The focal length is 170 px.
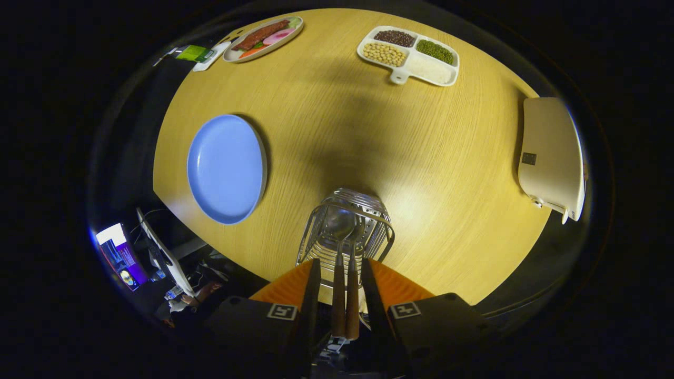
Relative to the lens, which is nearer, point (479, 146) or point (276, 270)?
point (479, 146)

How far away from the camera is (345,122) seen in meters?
0.211

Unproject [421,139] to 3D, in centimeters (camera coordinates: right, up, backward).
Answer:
(10.4, 8.6, -19.8)

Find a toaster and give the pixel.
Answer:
(550, 155)

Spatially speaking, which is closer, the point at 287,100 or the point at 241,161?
the point at 287,100

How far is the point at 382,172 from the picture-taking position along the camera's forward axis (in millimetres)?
218

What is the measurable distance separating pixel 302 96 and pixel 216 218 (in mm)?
294

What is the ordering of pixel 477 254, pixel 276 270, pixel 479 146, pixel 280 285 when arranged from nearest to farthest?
pixel 280 285 → pixel 479 146 → pixel 477 254 → pixel 276 270

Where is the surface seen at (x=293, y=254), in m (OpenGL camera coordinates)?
(-0.083, -0.115, -0.274)

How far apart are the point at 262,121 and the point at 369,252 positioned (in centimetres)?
28.1

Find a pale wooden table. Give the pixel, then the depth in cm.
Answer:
(337, 131), 21.6 cm

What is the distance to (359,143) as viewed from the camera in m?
0.215

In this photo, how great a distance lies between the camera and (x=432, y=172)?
0.205 metres

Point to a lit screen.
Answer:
[119, 255]

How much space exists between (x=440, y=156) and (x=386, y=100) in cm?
11.3

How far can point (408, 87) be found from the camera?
18.2 centimetres

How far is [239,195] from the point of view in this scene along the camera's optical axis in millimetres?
260

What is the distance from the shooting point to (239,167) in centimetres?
24.7

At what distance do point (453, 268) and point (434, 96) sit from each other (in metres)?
0.315

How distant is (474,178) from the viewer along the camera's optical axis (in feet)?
0.633
